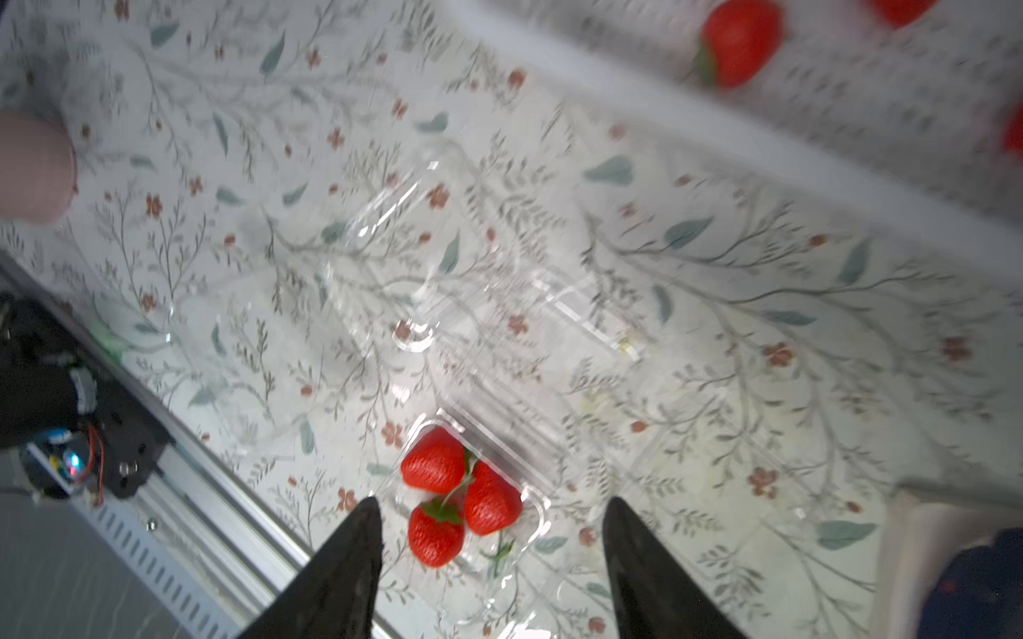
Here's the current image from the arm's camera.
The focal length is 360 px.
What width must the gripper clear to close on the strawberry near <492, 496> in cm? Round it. 3 cm
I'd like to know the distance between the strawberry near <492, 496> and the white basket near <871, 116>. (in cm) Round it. 31 cm
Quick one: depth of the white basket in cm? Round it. 21 cm
